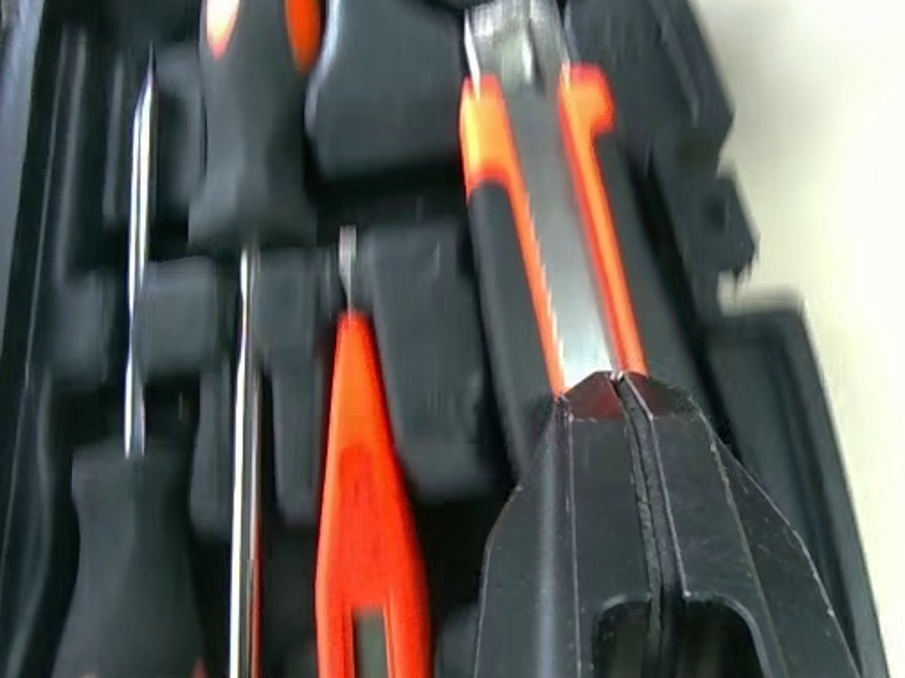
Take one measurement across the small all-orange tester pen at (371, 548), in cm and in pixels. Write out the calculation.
Actual size ≈ 1.6 cm
Edge pixels: (318, 551), (420, 546)
Apparent size = √((420 - 318)² + (551 - 546)²) = 102 px
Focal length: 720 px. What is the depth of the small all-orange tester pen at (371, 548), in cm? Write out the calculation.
Depth = focal length × actual size / apparent size = 720 × 1.6 / 102 = 11.3 cm
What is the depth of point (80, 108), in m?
0.155
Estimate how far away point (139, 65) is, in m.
0.167
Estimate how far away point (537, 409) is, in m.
0.111
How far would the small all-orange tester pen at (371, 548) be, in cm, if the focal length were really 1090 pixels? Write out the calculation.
Depth = focal length × actual size / apparent size = 1090 × 1.6 / 102 = 17.1 cm
